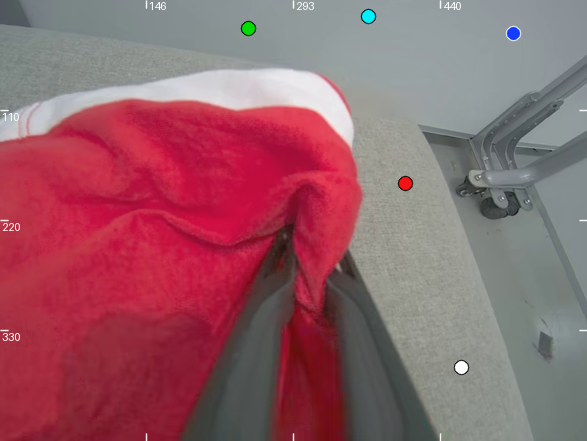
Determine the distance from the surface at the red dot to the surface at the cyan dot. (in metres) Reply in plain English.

The segment joining the surface at the red dot and the surface at the cyan dot has a length of 0.395 m.

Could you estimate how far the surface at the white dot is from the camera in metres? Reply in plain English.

The distance from the camera to the surface at the white dot is 0.165 m.

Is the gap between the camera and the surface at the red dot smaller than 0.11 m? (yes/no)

No.

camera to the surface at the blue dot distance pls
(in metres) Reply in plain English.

The camera depth at the surface at the blue dot is 0.508 m.

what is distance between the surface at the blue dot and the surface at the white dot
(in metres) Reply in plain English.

Measured in 3D, the distance from the surface at the blue dot to the surface at the white dot is 0.628 m.

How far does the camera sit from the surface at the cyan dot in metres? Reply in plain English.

Looking through the camera, the surface at the cyan dot is about 0.466 m away.

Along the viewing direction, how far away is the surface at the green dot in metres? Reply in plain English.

Relative to the camera, the surface at the green dot sits at a depth of 0.466 m.

